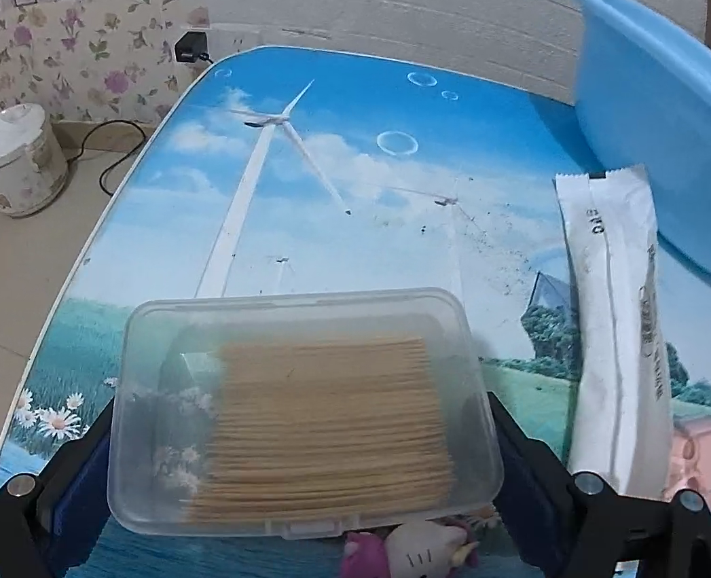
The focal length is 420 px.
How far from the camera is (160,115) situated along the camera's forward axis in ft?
2.795

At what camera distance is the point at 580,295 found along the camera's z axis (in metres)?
0.153

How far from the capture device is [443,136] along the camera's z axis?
0.211 m

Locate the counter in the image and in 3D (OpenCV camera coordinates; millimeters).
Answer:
(306, 173), at (-21, -52, 181)

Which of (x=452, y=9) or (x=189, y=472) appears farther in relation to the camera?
(x=452, y=9)

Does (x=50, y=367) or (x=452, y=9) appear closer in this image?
(x=50, y=367)

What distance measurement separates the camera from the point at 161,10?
2.039 feet

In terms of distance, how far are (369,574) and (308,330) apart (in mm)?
65

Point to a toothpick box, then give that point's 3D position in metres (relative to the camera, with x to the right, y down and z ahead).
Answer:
(304, 411), at (-0.012, 0.029, 0.095)

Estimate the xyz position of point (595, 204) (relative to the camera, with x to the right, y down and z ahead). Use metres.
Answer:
(0.119, -0.040, 0.178)

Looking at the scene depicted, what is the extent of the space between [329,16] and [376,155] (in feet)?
1.974

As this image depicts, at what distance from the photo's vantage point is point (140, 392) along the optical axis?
3.61 inches

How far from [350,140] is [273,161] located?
0.041 m

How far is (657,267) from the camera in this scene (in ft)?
0.481

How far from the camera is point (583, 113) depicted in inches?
8.39

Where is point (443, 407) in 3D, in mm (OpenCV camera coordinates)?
(22, 29, 97)

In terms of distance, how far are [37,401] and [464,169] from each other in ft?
0.684

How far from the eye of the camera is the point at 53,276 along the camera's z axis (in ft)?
2.394

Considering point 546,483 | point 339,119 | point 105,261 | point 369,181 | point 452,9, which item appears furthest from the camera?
point 452,9
